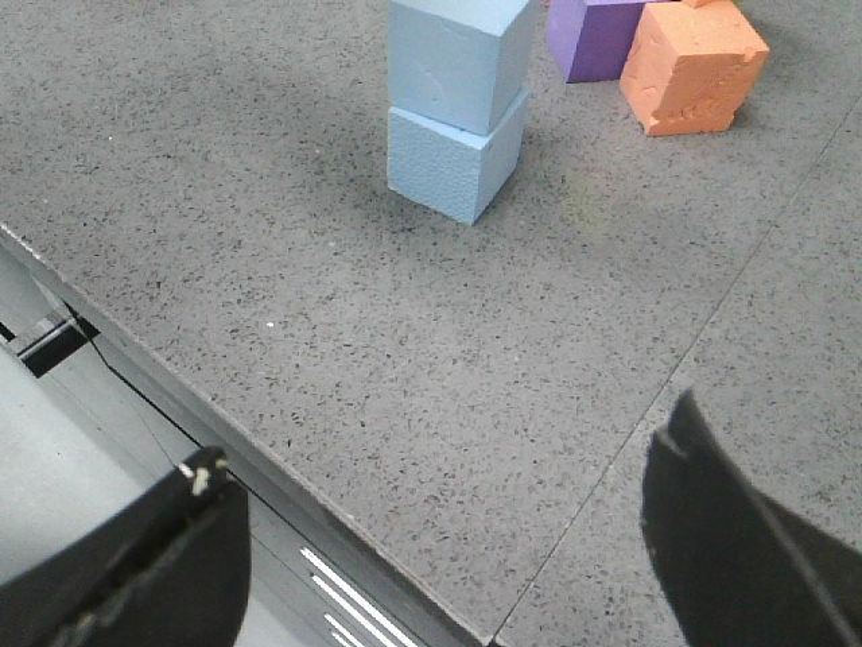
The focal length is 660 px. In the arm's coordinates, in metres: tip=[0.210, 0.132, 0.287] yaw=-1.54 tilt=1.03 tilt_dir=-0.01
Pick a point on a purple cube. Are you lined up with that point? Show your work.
Purple cube: pixel (590, 33)
Spot straight below the gripper: below the picture
Offset right in the picture ≈ 0.116 m
Offset up in the picture ≈ 0.380 m
Picture right, in the arm's axes = (cos(yaw), sin(yaw)) = (cos(-1.54), sin(-1.54)) = (0.031, -1.000)
Picture up, in the arm's axes = (-sin(yaw), cos(yaw)) = (1.000, 0.031)
Move = offset right · picture right + offset up · picture up = 0.116 · (0.031, -1.000) + 0.380 · (1.000, 0.031) = (0.384, -0.104) m
New position = tip + move = (0.210, 0.132) + (0.384, -0.104) = (0.594, 0.028) m
Length of the move = √(0.384² + (-0.104)²) = 0.398 m
Lined up (within 0.02 m)? 0.398 ≥ 0.02, so no
